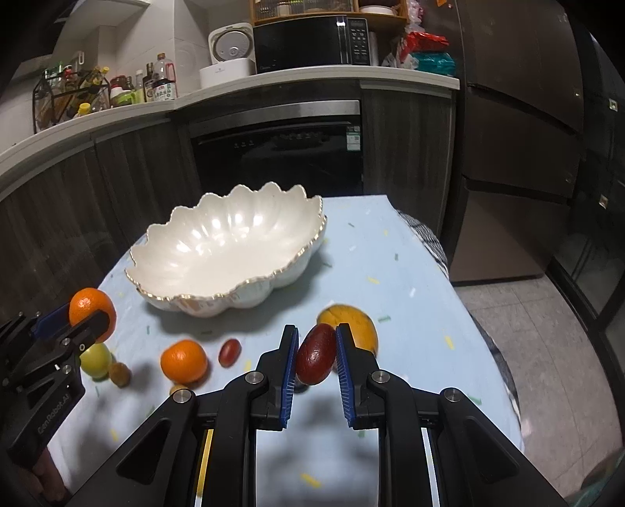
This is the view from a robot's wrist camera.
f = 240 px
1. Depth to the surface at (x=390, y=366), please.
19.2 centimeters
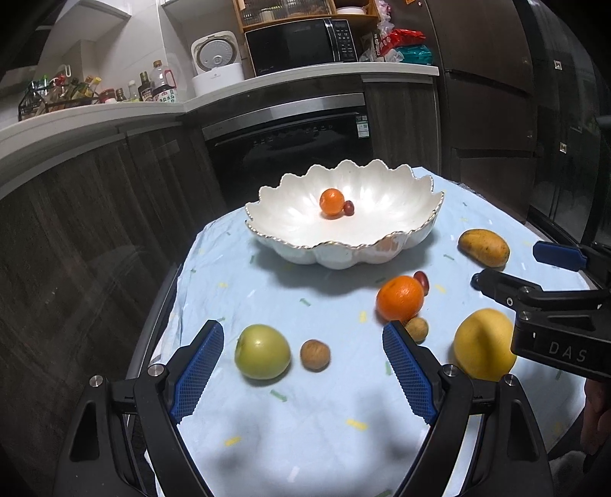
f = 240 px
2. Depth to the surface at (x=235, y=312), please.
26.2 centimeters
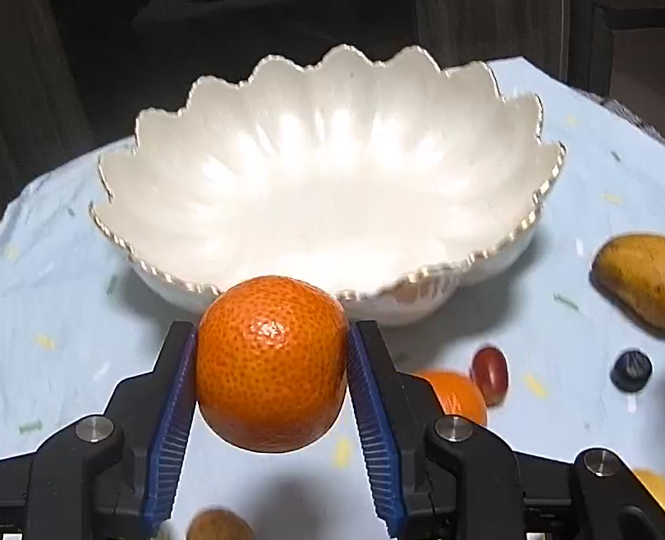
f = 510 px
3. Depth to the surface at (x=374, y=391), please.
9.0 centimeters
